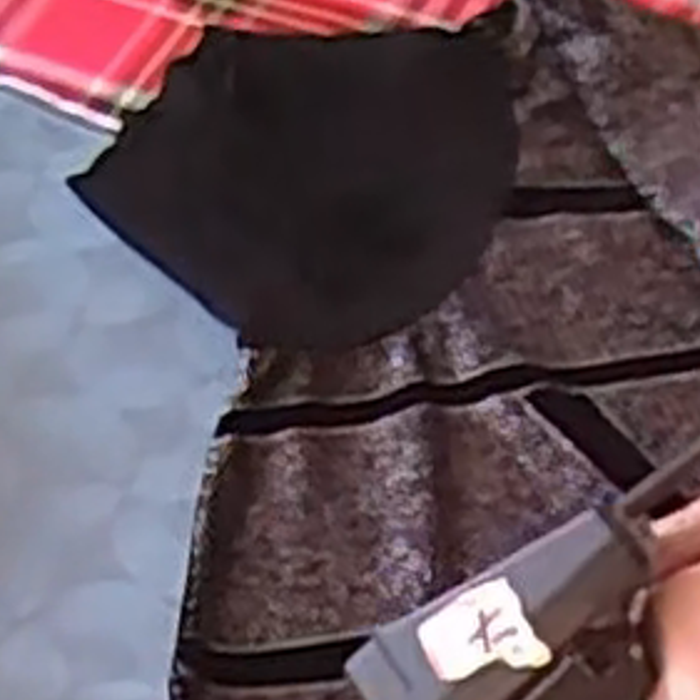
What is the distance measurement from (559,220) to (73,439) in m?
0.224

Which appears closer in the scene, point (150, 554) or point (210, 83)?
point (150, 554)

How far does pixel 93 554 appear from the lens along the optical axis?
0.645 metres

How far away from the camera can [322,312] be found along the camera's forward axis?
706 mm

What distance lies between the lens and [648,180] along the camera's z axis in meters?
0.732

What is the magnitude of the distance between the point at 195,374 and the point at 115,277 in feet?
0.206

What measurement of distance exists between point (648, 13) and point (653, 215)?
0.377ft

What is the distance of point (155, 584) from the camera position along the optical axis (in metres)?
0.635

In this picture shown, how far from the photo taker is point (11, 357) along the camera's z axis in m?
0.704

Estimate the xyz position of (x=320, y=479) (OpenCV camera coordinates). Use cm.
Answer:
(-1.2, 4.9, 65.3)

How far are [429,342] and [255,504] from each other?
99mm

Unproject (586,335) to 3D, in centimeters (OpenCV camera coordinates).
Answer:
(9.3, -0.7, 68.5)

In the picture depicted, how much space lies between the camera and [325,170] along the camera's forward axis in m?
0.757

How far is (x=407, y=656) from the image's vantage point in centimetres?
37.2

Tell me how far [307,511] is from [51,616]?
0.339ft

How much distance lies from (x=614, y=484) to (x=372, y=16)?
0.285 metres

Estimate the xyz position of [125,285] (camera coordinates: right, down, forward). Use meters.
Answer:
(-0.096, -0.027, 0.718)

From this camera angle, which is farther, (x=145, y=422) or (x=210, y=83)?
(x=210, y=83)

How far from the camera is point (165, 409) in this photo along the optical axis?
0.682 m

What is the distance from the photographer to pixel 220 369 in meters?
0.691
